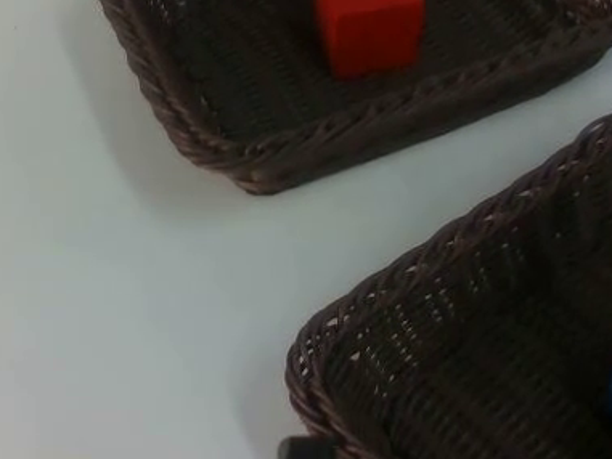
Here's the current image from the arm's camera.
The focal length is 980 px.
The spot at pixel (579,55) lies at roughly 20.4 in from the camera.
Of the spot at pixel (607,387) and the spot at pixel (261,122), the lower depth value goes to the spot at pixel (607,387).
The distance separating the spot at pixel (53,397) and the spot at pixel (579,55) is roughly 12.5 in.
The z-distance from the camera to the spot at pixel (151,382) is 18.9 in.
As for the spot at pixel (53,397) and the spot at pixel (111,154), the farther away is the spot at pixel (111,154).
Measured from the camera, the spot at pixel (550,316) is 19.2 in away.
